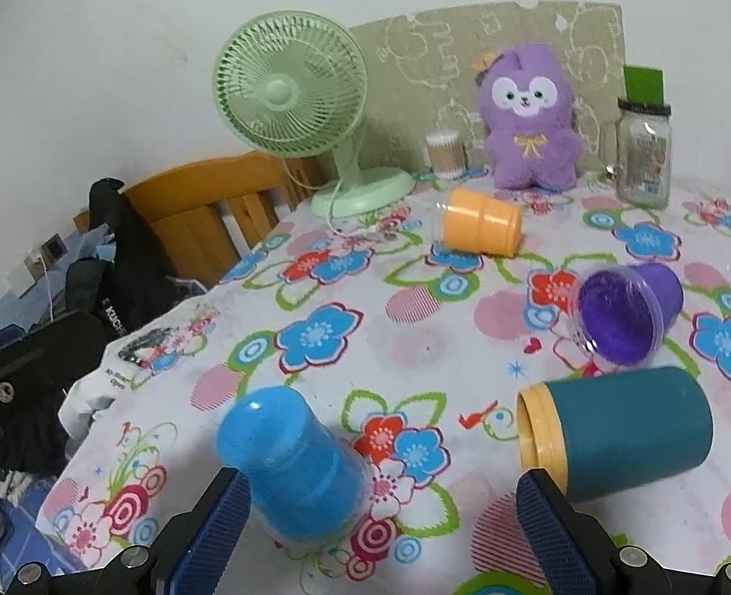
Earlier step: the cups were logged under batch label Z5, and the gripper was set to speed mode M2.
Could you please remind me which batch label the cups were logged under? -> Batch label Z5
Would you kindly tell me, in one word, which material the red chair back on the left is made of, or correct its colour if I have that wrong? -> Brown
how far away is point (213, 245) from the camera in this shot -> 97.1 centimeters.
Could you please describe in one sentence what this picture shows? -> A gripper reaches over a table with a patterned cover, where several colourful cups lie near a fan, a soft toy and a glass jar.
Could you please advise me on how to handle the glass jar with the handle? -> Please grip it gently and keep it upright, as glass can break.
